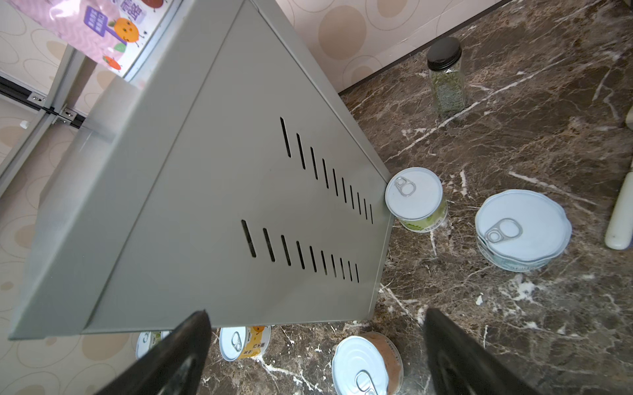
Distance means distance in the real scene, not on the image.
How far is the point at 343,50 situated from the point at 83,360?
100.5 cm

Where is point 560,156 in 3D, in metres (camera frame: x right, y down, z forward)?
(0.308, -0.047, 0.279)

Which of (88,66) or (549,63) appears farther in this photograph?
(88,66)

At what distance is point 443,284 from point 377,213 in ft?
0.408

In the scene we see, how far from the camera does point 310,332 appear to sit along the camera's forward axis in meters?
0.389

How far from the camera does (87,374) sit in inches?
23.32

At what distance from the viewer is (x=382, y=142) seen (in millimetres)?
440

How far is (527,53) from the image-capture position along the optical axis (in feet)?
1.128

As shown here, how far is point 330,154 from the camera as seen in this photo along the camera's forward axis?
0.722ft

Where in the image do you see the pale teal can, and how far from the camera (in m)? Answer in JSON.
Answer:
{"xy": [522, 229], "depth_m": 0.230}

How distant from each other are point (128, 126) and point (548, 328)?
0.394 metres

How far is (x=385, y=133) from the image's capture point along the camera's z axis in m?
0.444

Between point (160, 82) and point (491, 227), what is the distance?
1.031ft

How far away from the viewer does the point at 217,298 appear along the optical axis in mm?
139

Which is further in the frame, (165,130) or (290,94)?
(290,94)

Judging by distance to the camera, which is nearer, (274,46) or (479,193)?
(274,46)

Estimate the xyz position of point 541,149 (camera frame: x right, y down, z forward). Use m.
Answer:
(0.298, -0.056, 0.292)

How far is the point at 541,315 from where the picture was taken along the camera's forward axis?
242 millimetres
